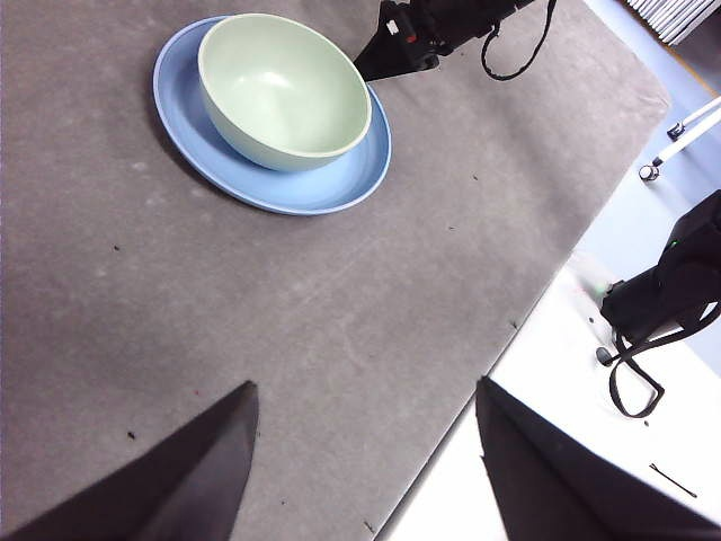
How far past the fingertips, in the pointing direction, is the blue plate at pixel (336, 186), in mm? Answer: Around 336 millimeters.
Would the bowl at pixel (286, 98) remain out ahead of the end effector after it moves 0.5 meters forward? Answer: No.
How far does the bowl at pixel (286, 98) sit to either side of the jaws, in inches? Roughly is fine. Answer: Left: 3 inches.
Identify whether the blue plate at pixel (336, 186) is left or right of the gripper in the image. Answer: Left.
